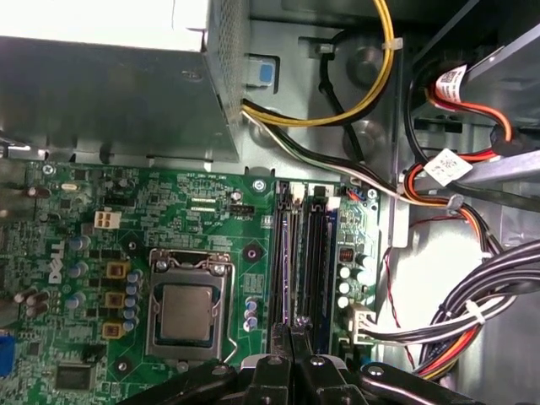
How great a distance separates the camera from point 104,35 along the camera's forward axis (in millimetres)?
72

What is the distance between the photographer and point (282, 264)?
0.209 m

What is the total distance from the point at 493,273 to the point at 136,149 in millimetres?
204

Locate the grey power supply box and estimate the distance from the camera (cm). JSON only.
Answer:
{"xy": [110, 94], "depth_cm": 10.4}

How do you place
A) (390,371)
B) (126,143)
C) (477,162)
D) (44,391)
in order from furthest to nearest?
(44,391) > (126,143) > (477,162) > (390,371)

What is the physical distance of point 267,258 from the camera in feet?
0.700

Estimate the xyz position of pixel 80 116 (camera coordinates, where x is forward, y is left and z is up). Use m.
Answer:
(0.133, 0.075, 0.036)

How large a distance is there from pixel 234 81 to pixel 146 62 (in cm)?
6.9

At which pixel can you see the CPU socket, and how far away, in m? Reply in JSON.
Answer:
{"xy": [186, 307], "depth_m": 0.204}

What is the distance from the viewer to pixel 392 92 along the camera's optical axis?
22.8 cm

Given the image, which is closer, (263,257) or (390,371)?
(390,371)

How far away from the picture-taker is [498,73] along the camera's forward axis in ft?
0.498

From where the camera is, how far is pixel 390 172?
8.86 inches

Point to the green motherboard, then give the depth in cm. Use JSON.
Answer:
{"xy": [211, 211], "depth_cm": 21.3}

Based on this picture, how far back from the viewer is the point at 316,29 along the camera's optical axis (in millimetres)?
229

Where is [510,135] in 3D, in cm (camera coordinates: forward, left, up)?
(14.2, -10.4, 3.1)

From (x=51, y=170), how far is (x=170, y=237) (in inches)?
3.37

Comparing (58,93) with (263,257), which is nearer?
(58,93)

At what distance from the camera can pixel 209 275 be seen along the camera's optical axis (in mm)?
206

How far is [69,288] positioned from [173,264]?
6.7cm
